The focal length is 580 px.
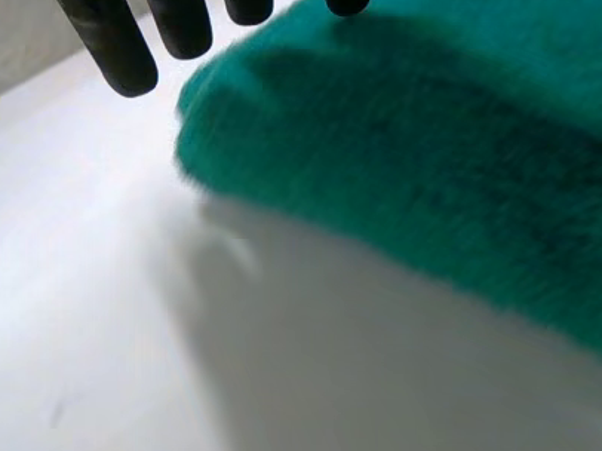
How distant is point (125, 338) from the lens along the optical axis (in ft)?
0.615

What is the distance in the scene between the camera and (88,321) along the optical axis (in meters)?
0.201

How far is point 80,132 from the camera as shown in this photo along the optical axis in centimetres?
36.2

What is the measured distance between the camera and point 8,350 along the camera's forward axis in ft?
0.680

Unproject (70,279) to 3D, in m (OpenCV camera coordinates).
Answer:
(-0.085, 0.020, 0.226)

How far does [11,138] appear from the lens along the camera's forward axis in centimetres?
41.7

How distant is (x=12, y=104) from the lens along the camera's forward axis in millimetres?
529

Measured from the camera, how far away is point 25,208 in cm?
29.9

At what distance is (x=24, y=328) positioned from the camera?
0.213 m

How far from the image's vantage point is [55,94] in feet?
1.593
